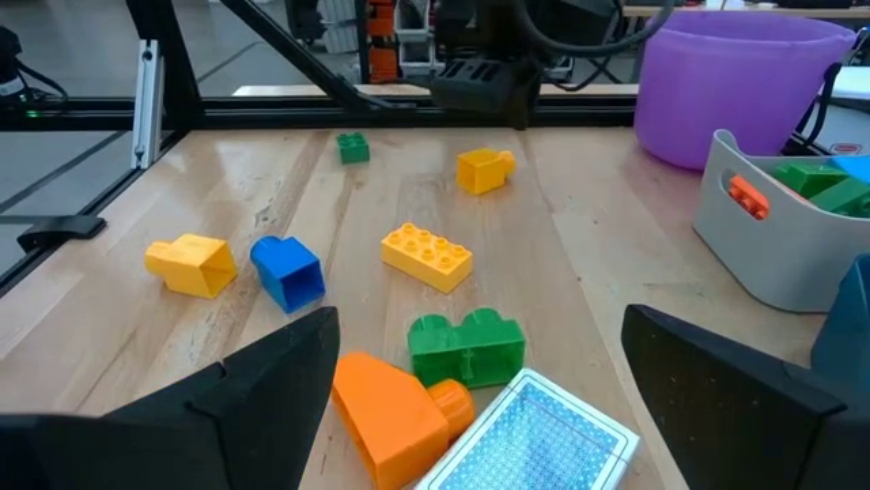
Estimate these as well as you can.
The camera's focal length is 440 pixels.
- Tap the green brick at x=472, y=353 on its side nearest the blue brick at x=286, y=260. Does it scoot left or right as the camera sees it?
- Right
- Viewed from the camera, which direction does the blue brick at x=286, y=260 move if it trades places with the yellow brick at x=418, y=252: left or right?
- Right
